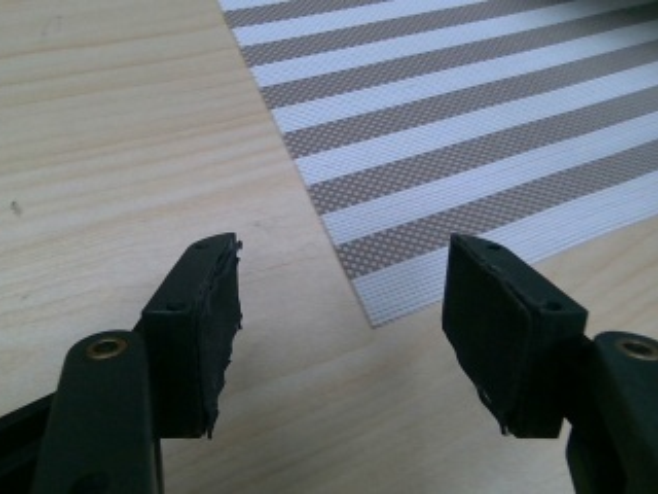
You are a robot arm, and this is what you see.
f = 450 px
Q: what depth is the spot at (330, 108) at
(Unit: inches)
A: 6.3 inches
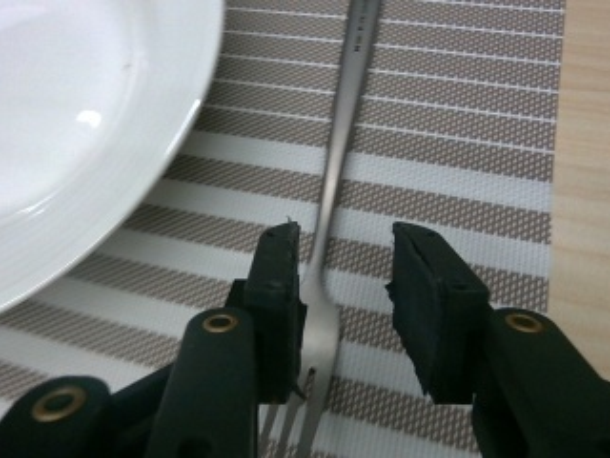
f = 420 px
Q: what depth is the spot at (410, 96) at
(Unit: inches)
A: 6.3 inches
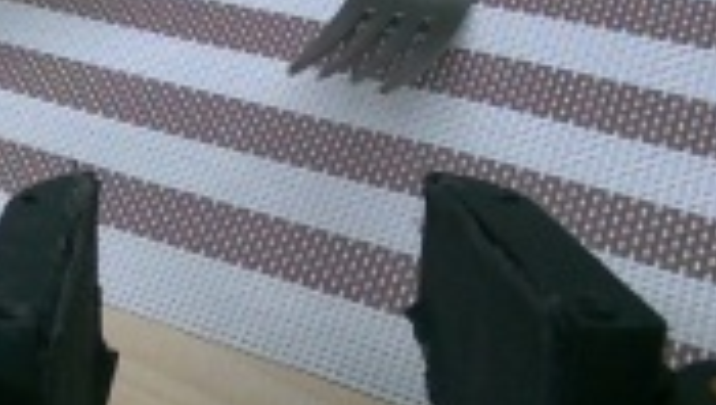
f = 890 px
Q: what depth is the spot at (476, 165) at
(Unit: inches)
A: 6.6 inches
